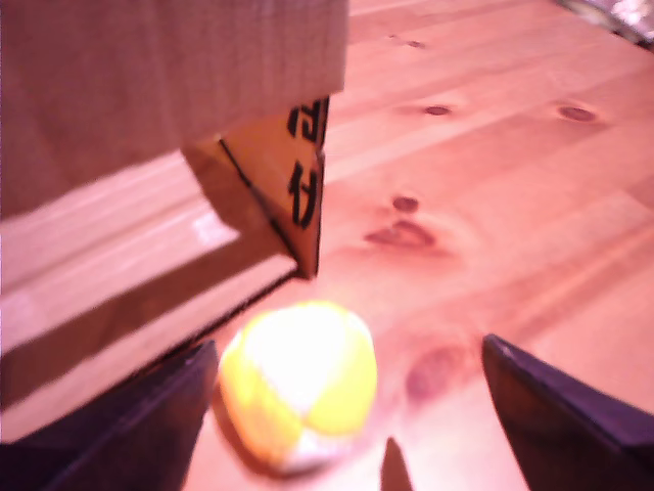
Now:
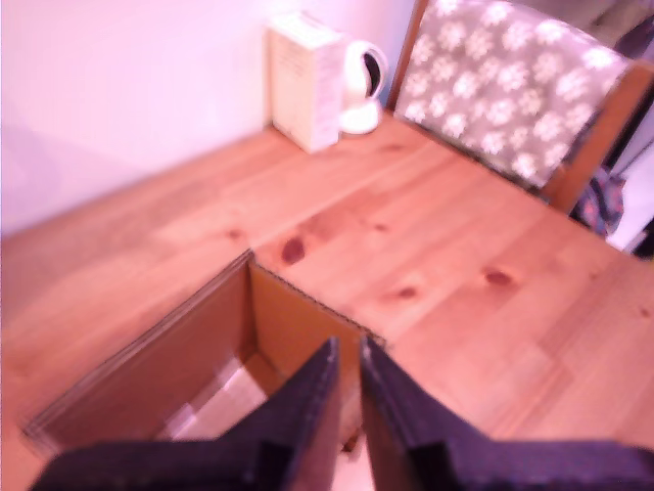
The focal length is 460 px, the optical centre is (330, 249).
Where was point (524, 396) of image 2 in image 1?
[598, 244]
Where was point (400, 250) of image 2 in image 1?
[439, 68]
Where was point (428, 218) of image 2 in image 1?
[486, 44]
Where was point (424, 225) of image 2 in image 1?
[479, 50]
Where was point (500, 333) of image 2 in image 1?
[570, 170]
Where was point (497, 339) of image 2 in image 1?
[564, 174]
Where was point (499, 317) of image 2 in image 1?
[571, 153]
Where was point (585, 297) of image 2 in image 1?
out of view
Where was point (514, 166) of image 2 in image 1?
[617, 7]
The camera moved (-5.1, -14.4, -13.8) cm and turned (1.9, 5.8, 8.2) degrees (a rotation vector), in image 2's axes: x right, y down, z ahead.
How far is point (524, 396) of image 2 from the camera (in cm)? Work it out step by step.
Match in image 1: (598, 244)
Lens distortion: small
Without the rotation = (598, 244) rotated by (-1.9, -5.8, -8.2) degrees = (537, 226)
Parallax in y = 226 - 396 = -170 px
Pixels from centre = 226 - 249 = -23 px
Depth = (focal length * move down - pixels from centre * move ahead) / parallax = (460 * (-14.4) - (-23) * (-13.8)) / (-170) = (-6624 - 317.4) / (-170) = -6941.4 / (-170) = 40.8 cm
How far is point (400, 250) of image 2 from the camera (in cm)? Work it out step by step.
Match in image 1: (439, 68)
Lens distortion: small
Without the rotation = (439, 68) rotated by (-1.9, -5.8, -8.2) degrees = (365, 78)
Parallax in y = 78 - 250 = -172 px
Pixels from centre = 78 - 249 = -171 px
Depth = (focal length * move down - pixels from centre * move ahead) / parallax = (460 * (-14.4) - (-171) * (-13.8)) / (-172) = (-6624 - 2359.8) / (-172) = -8983.8 / (-172) = 52.2 cm
